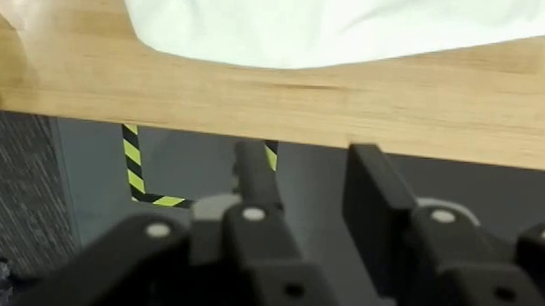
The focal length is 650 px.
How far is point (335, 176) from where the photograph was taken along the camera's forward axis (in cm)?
207.3

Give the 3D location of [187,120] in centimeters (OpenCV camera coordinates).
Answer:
(-7.6, -2.9, 56.8)

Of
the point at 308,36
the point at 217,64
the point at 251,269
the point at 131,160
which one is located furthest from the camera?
the point at 131,160

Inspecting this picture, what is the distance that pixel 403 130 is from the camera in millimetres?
557

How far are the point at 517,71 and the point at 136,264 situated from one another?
45.3 centimetres

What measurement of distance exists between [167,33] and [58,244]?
2224 millimetres

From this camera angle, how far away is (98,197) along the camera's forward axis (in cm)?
229.2

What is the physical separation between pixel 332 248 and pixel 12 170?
3.844ft

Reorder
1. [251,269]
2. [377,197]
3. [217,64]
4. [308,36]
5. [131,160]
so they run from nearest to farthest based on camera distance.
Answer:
[251,269] → [377,197] → [308,36] → [217,64] → [131,160]

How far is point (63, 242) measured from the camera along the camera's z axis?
251.9 cm

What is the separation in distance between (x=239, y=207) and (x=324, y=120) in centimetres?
43.4

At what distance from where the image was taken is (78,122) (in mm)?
2031

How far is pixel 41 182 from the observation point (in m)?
2.270

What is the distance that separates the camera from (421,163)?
2051 mm

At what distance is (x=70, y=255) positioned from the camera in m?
2.573

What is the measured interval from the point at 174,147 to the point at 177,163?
74 millimetres

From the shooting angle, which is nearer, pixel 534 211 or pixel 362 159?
pixel 362 159

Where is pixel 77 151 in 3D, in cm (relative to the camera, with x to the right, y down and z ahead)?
(-66.1, -0.5, 213.0)

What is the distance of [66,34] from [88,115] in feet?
0.278

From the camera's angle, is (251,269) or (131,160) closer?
(251,269)

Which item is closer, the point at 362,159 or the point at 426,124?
the point at 362,159

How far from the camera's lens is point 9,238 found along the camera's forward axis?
2532 mm

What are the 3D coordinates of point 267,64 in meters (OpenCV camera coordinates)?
(-0.004, -0.069, 0.504)
